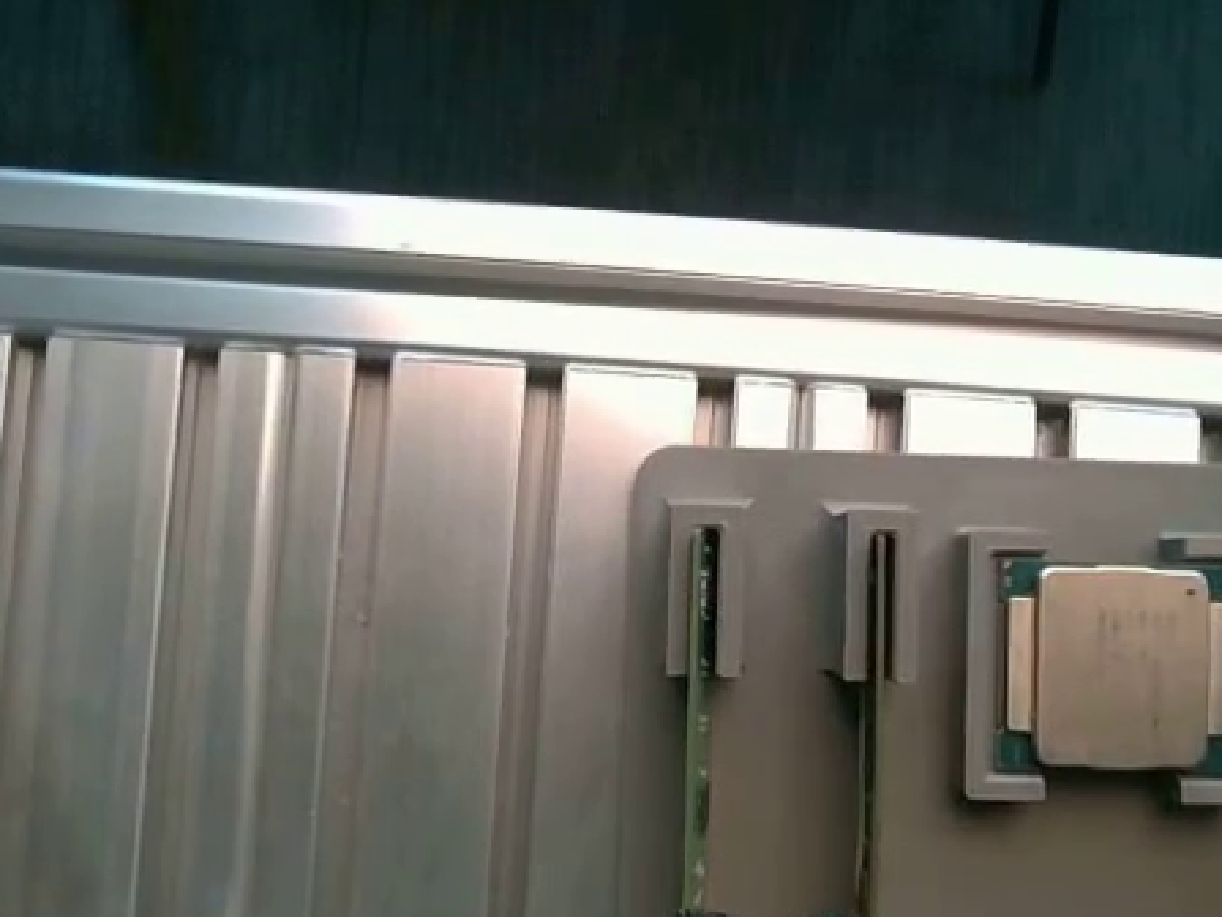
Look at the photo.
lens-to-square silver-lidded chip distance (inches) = 9
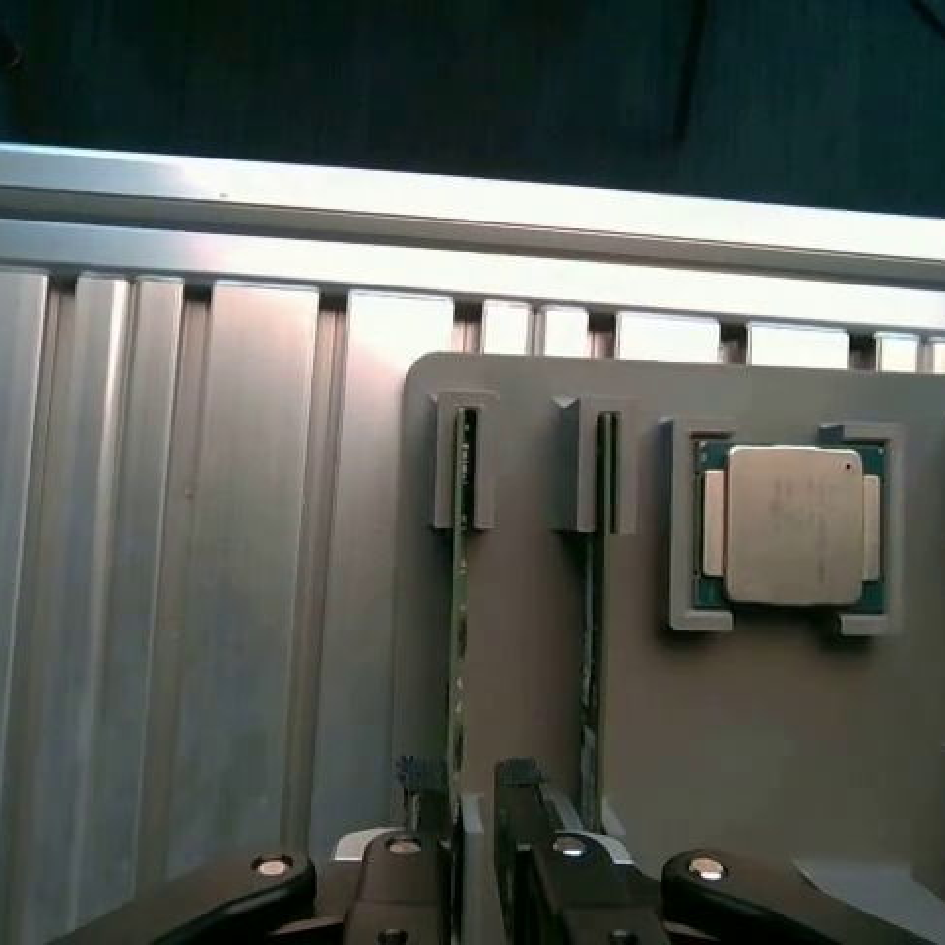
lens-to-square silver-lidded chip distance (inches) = 8
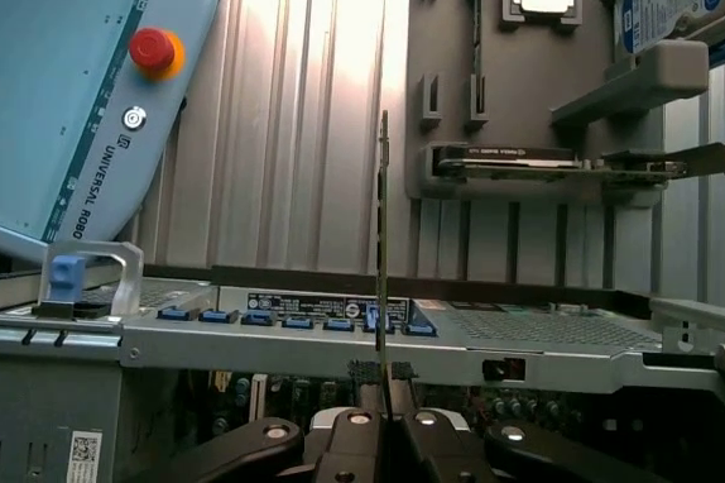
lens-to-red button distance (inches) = 13
